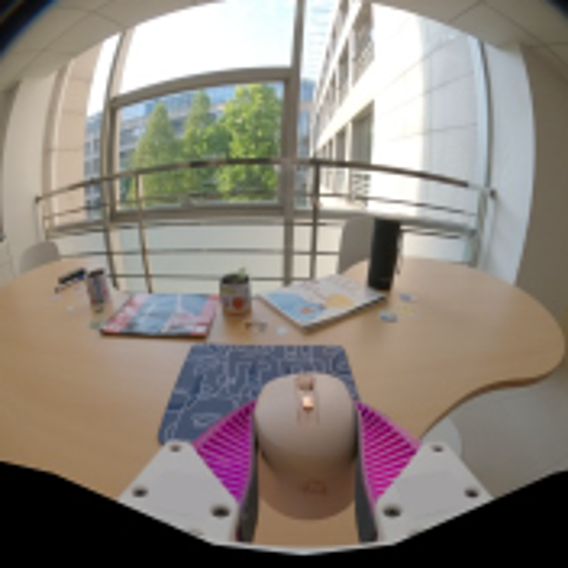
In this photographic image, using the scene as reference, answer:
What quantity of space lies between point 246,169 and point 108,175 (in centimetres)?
119.4

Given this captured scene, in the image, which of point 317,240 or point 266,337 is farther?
point 317,240

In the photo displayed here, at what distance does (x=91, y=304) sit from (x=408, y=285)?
98.0cm

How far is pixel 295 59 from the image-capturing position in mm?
1495

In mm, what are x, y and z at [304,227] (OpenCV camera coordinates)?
(145, -402, 1973)

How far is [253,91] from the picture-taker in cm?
166.5

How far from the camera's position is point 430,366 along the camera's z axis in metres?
0.477

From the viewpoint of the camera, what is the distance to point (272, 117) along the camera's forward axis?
5.689 feet

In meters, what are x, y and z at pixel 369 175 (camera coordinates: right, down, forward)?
(0.596, -0.780, 1.851)

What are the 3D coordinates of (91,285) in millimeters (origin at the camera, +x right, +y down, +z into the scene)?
(-554, -4, 671)

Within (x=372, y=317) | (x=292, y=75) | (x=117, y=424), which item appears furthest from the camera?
(x=292, y=75)

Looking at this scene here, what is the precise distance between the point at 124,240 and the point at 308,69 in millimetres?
1998

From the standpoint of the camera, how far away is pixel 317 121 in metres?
1.843

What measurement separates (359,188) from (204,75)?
4.830ft

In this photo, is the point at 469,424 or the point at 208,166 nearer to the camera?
the point at 469,424

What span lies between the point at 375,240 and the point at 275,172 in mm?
1325

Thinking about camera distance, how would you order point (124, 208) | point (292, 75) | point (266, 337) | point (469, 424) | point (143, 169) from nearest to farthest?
point (266, 337), point (469, 424), point (292, 75), point (143, 169), point (124, 208)

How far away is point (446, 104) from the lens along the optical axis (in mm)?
2077

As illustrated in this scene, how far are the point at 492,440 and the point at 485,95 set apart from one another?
8.345 ft

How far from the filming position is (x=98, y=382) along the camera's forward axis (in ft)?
1.370

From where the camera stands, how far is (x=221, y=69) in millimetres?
1583

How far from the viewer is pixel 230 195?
6.403 ft

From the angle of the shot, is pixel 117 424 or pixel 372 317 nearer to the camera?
pixel 117 424
